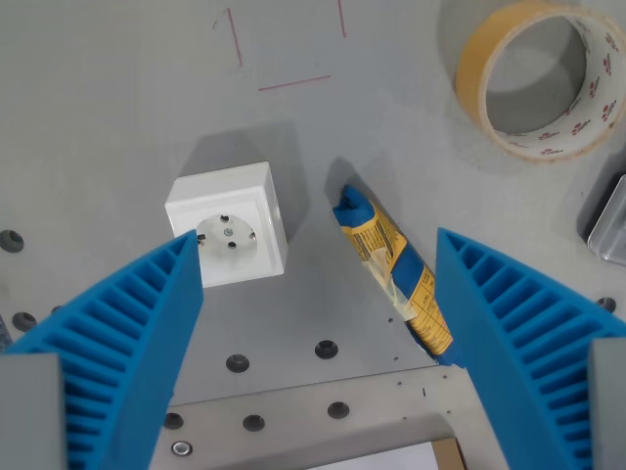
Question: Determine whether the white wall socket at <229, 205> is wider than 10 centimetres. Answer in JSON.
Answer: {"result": false}

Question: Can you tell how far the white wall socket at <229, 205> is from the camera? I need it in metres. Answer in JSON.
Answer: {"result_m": 0.350}

